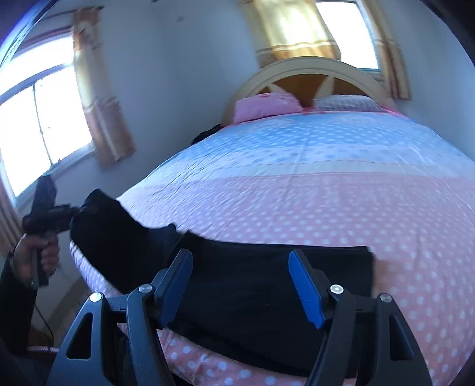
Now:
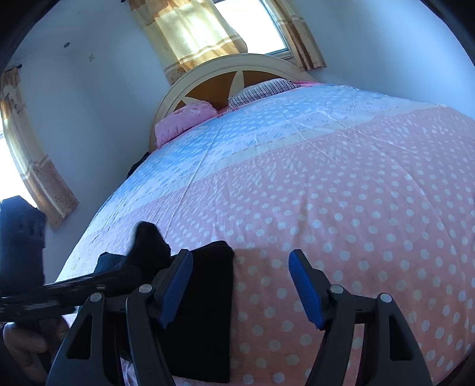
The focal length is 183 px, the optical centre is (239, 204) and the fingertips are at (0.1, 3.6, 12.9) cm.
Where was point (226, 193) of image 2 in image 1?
[343, 199]
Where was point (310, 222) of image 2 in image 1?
[424, 253]
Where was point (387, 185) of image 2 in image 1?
[467, 242]
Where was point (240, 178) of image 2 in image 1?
[354, 188]
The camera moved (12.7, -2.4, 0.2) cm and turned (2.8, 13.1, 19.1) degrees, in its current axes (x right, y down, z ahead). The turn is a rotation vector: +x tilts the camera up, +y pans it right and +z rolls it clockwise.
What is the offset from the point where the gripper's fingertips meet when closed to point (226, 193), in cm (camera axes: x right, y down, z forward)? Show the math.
Same point in image 1: (343, 199)
Lens distortion: too large to triangulate
Estimated depth ≈ 31.6 cm
Right of the camera = (x − centre x) × depth / focal length = (226 − 239) × 31.6 / 183 = -2.2 cm
Down from the camera = (y − centre y) × depth / focal length = (193 − 204) × 31.6 / 183 = -1.9 cm
From the fingertips = (right, down, depth) − fingertips = (-2.2, -1.9, 31.6) − (0.1, 3.6, 12.9) = (-2.3, -5.5, 18.7) cm
Between the fingers? no
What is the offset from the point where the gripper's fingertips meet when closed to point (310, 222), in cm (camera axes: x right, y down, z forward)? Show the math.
Same point in image 1: (424, 253)
Lens distortion: too large to triangulate
Estimated depth ≈ 18.1 cm
Right of the camera ≈ 7.4 cm
Down from the camera ≈ 1.9 cm
From the fingertips = (right, down, depth) − fingertips = (7.4, 1.9, 18.1) − (0.1, 3.6, 12.9) = (7.3, -1.7, 5.2) cm
Between the fingers? no
